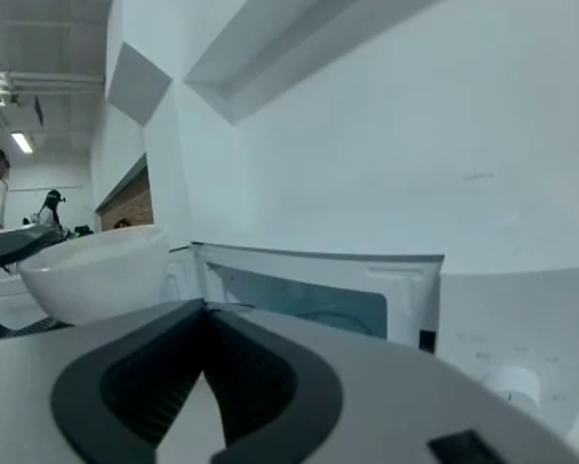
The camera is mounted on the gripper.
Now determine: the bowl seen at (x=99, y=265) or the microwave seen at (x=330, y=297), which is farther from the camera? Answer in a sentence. Measured from the camera, the farther of the bowl seen at (x=99, y=265) and the microwave seen at (x=330, y=297) is the microwave.
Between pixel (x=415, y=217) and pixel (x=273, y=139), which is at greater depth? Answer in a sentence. Out of pixel (x=415, y=217) and pixel (x=273, y=139), the one further from the camera is pixel (x=273, y=139).
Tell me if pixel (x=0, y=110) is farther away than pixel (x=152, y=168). Yes
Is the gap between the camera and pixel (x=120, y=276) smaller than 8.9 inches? Yes
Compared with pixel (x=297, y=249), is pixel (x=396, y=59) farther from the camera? Yes
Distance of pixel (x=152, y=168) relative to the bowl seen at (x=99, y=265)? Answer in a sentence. Between the bowl seen at (x=99, y=265) and pixel (x=152, y=168), the distance is 33.4 inches.
